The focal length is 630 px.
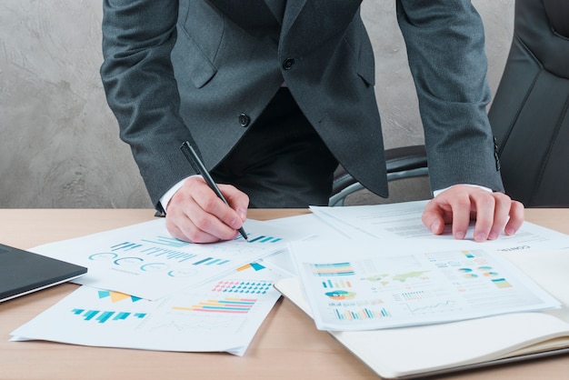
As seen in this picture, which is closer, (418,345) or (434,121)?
(418,345)

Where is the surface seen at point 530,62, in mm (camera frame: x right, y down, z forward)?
(580, -301, 1479)

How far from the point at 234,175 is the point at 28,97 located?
0.96 m

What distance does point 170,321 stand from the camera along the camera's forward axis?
592 mm

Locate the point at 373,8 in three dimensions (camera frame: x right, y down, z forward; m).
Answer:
(0.27, -0.54, 1.88)

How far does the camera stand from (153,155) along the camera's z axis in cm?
102

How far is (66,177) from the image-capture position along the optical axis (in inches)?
82.7

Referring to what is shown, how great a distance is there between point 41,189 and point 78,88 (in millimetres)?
376

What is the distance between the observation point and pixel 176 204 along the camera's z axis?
3.02ft

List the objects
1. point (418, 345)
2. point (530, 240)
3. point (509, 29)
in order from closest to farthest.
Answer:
point (418, 345) → point (530, 240) → point (509, 29)

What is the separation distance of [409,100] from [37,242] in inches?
52.1

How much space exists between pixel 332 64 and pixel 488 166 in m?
0.43

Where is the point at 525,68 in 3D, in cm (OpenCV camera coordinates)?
(57, -29, 148)

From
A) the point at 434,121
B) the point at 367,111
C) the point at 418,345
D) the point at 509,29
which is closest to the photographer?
the point at 418,345

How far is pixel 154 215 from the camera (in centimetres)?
106

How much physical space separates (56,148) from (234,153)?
928 millimetres

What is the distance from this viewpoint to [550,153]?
1.39 metres

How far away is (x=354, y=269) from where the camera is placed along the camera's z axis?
2.25 feet

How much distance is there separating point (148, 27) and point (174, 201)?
364 mm

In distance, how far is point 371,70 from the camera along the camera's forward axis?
139cm

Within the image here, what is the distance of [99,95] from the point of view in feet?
6.57

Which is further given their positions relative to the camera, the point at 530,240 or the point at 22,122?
the point at 22,122

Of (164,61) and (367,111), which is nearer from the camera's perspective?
(164,61)
